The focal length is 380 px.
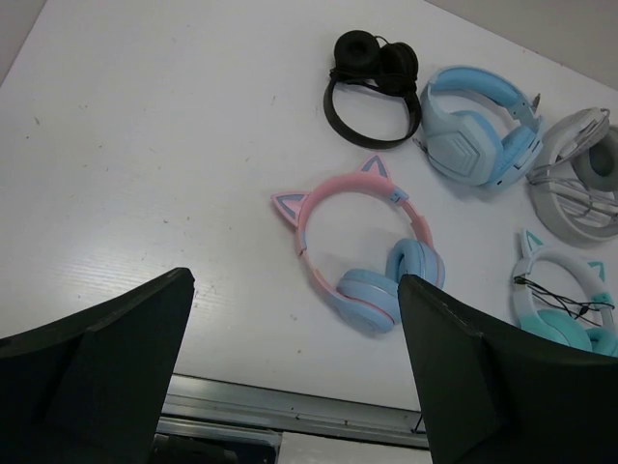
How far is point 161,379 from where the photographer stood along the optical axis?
11.9 centimetres

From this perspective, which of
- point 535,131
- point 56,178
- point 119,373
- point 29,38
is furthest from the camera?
point 535,131

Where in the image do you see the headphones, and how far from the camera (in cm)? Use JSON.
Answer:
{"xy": [367, 298], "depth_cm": 42.5}

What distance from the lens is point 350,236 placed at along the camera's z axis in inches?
20.20

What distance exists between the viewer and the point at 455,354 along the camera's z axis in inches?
3.57

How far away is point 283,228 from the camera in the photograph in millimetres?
487

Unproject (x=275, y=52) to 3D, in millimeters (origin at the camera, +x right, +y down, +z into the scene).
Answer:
(-49, -269, 555)

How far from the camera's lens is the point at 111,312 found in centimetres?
9.6

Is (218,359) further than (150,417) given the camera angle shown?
Yes

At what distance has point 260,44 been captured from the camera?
0.550m

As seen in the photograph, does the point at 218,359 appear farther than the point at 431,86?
No

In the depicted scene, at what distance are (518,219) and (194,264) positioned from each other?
1.676 feet

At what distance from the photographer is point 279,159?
1.675ft

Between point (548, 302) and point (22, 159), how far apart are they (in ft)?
2.406

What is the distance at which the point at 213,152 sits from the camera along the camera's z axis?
484 millimetres

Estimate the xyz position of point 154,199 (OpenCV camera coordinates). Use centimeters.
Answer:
(-18.2, -4.2, 44.5)

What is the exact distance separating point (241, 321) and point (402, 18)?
1.900 ft

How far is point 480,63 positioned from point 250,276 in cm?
58.2
